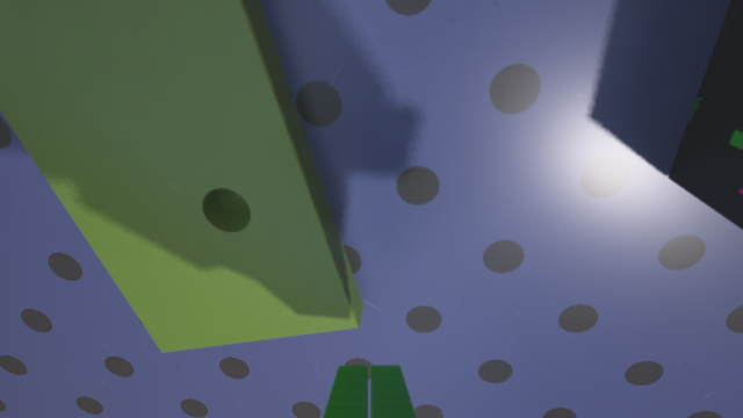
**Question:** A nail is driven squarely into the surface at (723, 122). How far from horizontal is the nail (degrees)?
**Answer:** 0

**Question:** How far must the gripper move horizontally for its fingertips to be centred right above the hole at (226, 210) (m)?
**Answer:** 0.061

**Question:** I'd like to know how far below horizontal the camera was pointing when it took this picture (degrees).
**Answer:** 62

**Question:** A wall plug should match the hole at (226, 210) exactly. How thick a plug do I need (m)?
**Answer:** 0.015

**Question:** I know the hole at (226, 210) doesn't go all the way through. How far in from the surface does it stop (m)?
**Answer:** 0.010

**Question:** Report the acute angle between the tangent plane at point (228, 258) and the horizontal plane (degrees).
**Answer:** 0

